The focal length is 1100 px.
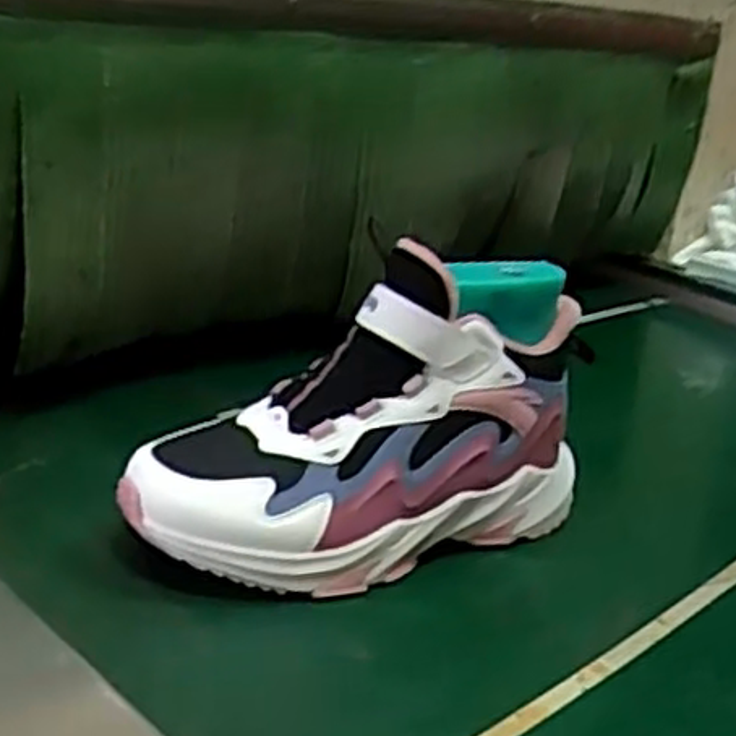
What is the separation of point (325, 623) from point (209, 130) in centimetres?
31.9

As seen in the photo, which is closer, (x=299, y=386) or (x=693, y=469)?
(x=299, y=386)

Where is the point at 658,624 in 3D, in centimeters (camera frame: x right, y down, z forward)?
(14.9, 13.2, 55.5)

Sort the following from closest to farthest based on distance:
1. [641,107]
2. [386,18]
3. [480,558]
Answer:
1. [480,558]
2. [386,18]
3. [641,107]

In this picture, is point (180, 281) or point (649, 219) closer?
point (180, 281)

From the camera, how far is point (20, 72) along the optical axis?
23.57 inches

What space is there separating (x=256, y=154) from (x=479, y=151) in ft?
0.700

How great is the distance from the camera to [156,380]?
763mm

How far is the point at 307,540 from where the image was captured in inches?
21.07

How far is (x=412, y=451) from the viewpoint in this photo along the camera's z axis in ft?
1.854

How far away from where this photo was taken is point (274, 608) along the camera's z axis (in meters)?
0.538

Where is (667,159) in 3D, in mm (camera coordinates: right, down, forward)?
(288, -201, 1064)

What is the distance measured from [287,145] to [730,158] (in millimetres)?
583

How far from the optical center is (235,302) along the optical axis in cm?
79.0

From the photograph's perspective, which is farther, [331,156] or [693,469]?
[693,469]

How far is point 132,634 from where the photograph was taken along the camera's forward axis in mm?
526

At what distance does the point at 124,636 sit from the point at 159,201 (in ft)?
0.949

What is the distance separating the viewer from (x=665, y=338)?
43.28 inches

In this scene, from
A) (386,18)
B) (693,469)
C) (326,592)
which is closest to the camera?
(326,592)

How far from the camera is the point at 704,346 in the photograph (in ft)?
3.560

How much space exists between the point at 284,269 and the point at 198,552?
319mm

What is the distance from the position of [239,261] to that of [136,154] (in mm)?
129

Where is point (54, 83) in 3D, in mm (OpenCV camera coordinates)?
(-168, -152, 608)
